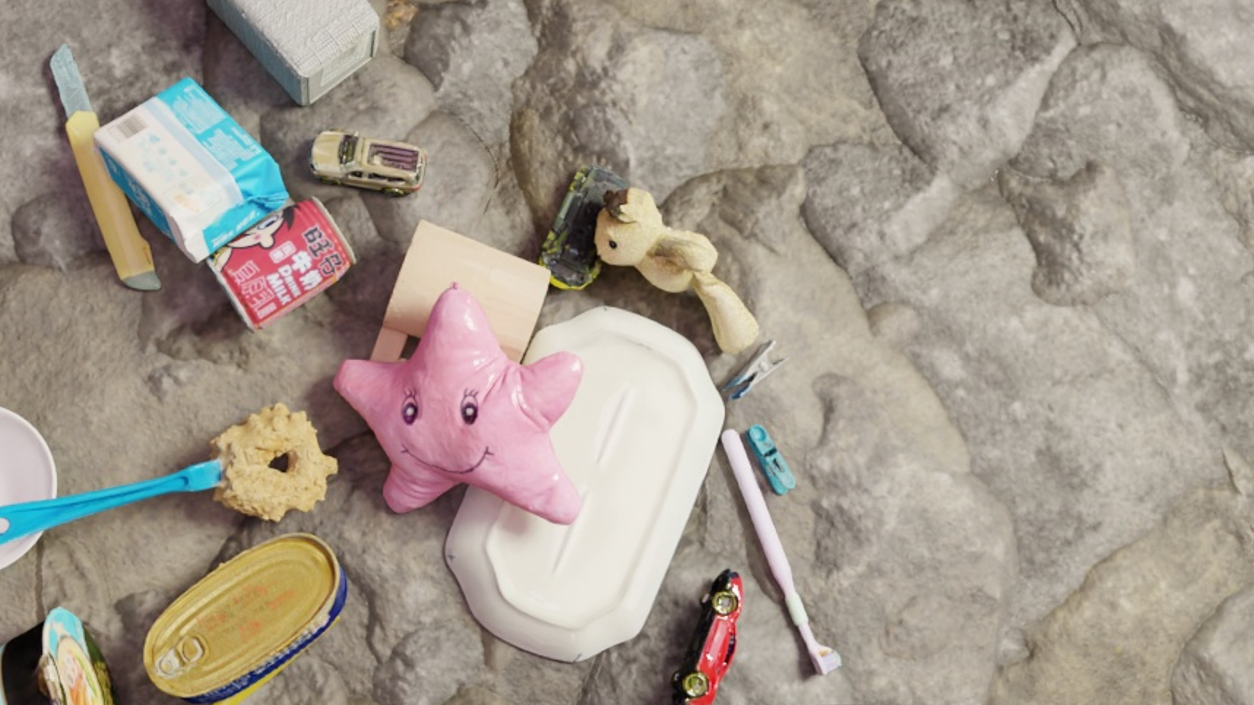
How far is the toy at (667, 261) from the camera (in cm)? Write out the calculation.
Edge pixels: (599, 212), (760, 333)
Physical size ≈ 15.0 cm
Size in the image = sqrt((760 - 599)^2 + (333 - 212)^2) = 201 px
Focal length ≈ 1340 px
Depth = focal length * physical size / size in the image = 1340 * 15.0 / 201 = 100.0 cm
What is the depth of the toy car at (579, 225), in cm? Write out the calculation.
Edge pixels: (600, 167), (560, 288)
Physical size ≈ 9.8 cm
Size in the image = sqrt((600 - 560)^2 + (288 - 167)^2) = 127 px
Depth = focal length * physical size / size in the image = 1340 * 9.8 / 127 = 103.4 cm
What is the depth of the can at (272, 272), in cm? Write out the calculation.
Edge pixels: (227, 295), (337, 224)
Physical size ≈ 9.7 cm
Size in the image = sqrt((337 - 227)^2 + (295 - 224)^2) = 131 px
Depth = focal length * physical size / size in the image = 1340 * 9.7 / 131 = 99.2 cm
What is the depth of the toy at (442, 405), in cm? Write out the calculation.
Edge pixels: (333, 381), (581, 381)
Physical size ≈ 17.5 cm
Size in the image = 581 - 333 = 248 px
Depth = focal length * physical size / size in the image = 1340 * 17.5 / 248 = 94.6 cm
